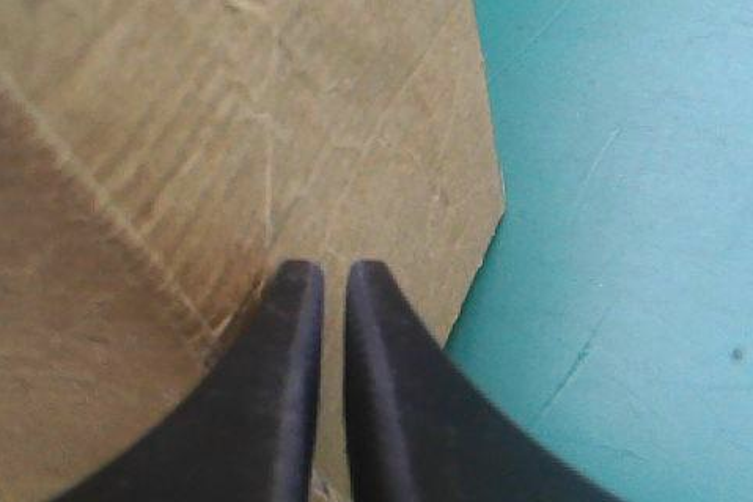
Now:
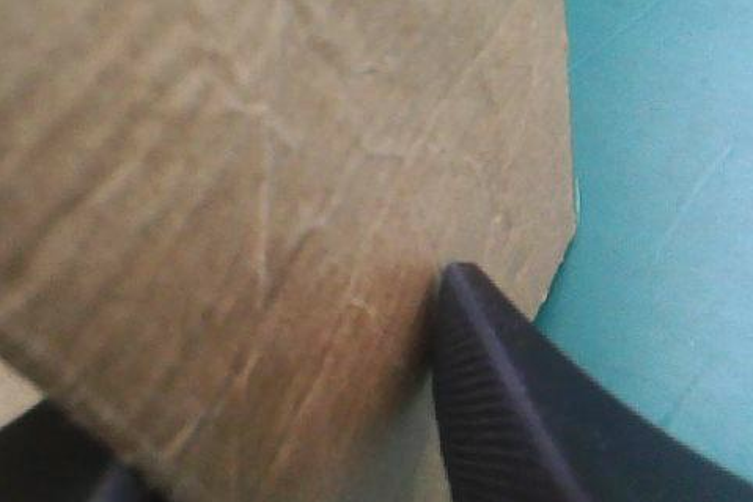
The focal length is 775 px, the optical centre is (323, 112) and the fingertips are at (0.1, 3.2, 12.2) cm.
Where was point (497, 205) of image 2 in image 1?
[435, 186]
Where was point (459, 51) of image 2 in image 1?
[397, 72]
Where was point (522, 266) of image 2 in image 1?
[459, 237]
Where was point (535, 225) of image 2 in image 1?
[467, 203]
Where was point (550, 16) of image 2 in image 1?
[467, 42]
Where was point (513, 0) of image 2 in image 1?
[436, 33]
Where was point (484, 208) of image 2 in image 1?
[425, 189]
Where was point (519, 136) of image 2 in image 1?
[449, 133]
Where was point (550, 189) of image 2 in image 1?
[479, 175]
